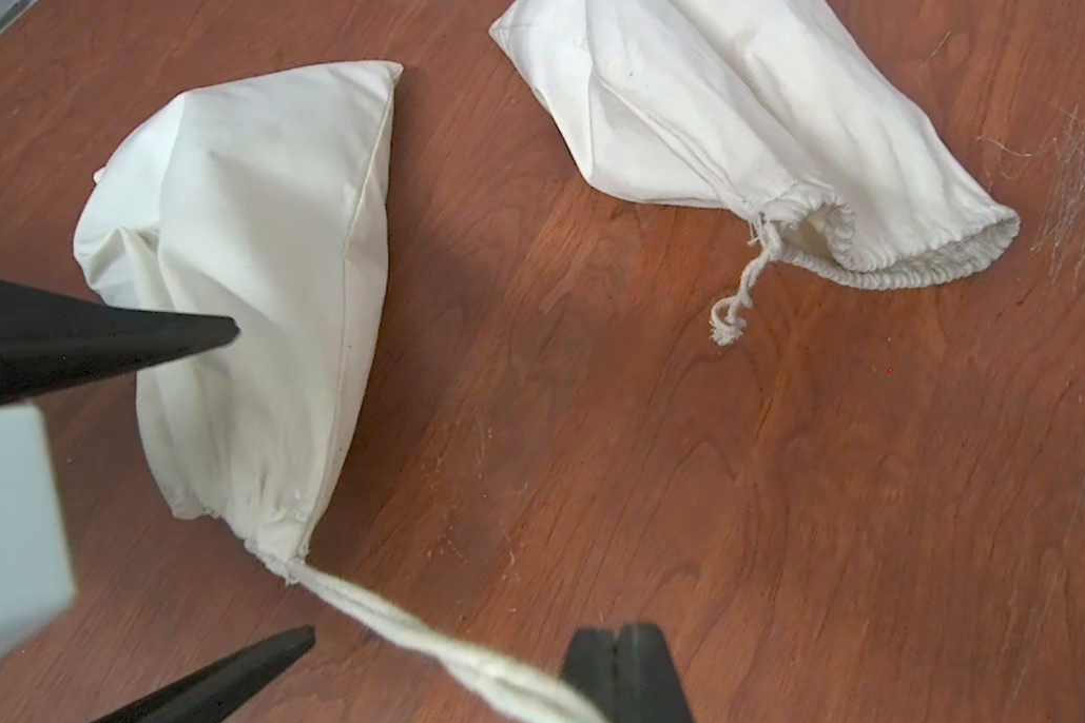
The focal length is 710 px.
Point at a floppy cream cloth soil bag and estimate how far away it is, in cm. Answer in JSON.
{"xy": [695, 70], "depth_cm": 30.8}
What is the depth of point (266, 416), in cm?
28.7
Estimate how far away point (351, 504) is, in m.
0.330
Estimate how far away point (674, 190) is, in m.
0.350
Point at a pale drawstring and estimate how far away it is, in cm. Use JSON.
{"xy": [731, 324], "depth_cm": 33.4}
